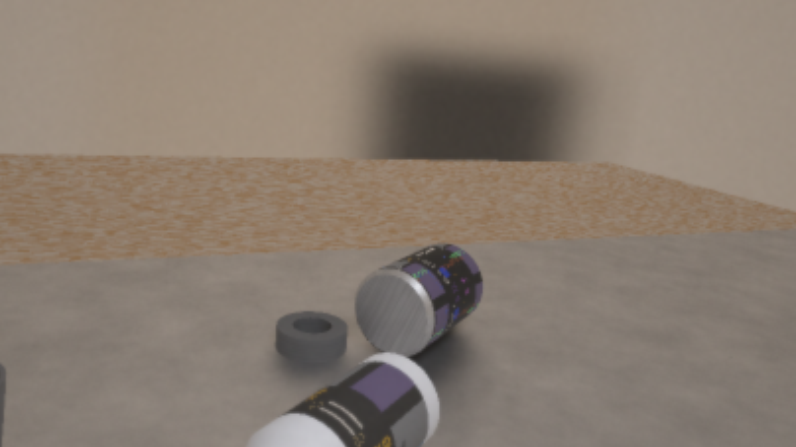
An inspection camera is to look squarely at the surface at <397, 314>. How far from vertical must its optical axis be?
90 degrees
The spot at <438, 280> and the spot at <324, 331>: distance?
10.6 cm
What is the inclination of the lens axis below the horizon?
15 degrees
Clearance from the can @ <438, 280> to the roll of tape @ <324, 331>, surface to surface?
0.9 cm
